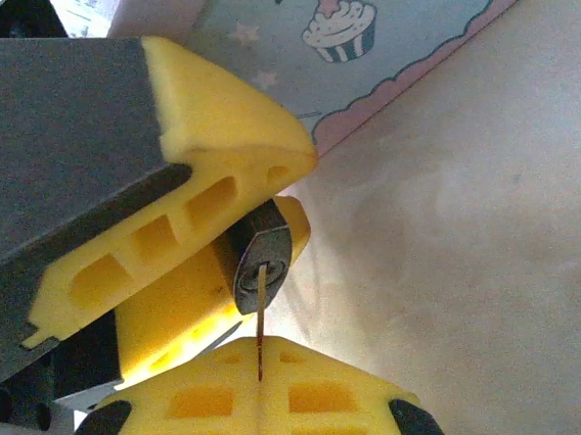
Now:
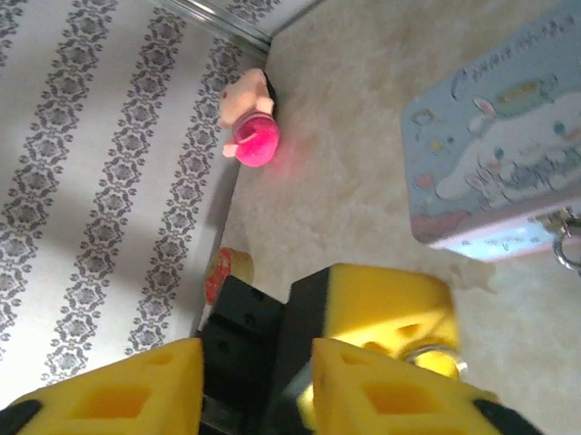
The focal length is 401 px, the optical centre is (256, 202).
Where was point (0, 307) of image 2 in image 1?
out of view
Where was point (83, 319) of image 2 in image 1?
out of view
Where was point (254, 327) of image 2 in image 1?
moved
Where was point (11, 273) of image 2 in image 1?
out of view
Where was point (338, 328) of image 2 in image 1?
moved
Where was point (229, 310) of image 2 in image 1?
moved
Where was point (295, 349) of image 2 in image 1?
moved
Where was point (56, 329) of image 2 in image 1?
out of view
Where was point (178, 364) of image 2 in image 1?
on the gripper
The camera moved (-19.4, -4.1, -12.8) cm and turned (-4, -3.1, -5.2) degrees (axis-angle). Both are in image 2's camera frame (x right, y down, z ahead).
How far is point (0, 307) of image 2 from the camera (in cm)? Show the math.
Match in image 1: out of view, so can't triangulate
Depth by eye ≈ 67.0 cm
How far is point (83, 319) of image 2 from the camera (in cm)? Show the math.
Match in image 1: out of view, so can't triangulate
Depth by eye ≈ 73.3 cm
